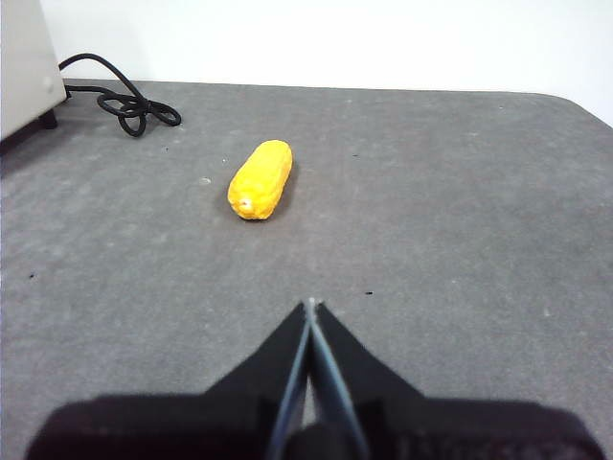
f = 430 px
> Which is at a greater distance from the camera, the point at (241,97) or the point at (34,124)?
Farther: the point at (241,97)
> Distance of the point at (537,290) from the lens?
Its depth is about 327 millimetres.
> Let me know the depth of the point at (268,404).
Maybe 66 millimetres.
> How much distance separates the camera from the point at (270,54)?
723 millimetres.
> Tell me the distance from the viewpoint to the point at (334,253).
It's 356 millimetres away.
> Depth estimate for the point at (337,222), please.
396 millimetres, roughly.
